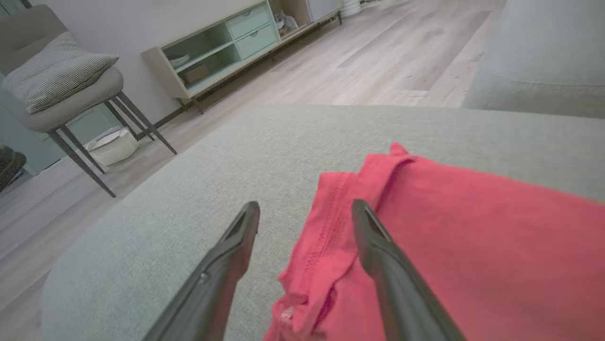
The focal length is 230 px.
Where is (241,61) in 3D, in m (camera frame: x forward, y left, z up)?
(1.897, 0.503, 1.051)

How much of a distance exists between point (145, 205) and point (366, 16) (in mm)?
3045

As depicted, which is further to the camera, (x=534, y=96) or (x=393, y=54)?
(x=393, y=54)

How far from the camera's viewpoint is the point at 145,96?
181.4 cm

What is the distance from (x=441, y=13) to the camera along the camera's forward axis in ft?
5.893

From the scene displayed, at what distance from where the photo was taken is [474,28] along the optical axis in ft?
4.566

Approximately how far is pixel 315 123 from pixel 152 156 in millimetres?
1638

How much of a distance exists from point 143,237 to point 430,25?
217.6cm

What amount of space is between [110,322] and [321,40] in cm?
271.8

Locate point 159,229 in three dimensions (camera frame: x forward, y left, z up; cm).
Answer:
(26.7, 16.6, -4.6)

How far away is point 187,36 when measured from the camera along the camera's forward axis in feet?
5.407

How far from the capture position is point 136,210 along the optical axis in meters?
0.324

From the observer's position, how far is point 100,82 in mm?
1115

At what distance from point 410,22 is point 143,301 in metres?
2.445

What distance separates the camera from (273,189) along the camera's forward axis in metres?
0.250

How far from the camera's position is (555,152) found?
17.7 cm

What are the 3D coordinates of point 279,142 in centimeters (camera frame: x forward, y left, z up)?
(32.7, 3.4, 6.6)

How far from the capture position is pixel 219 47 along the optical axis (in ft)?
5.895

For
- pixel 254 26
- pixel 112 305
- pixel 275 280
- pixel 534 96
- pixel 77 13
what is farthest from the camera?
pixel 254 26

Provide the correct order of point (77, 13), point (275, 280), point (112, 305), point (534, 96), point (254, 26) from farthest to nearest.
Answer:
point (254, 26)
point (77, 13)
point (534, 96)
point (112, 305)
point (275, 280)

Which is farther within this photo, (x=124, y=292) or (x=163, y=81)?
(x=163, y=81)

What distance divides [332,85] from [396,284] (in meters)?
1.493
